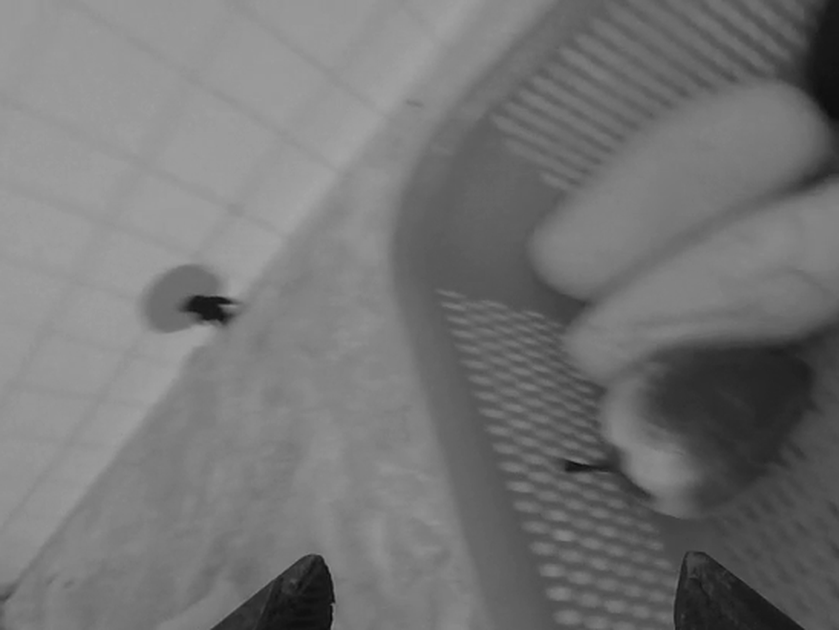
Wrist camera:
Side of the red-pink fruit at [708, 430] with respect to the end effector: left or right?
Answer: right
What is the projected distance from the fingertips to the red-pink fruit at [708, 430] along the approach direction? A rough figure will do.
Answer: approximately 0.09 metres
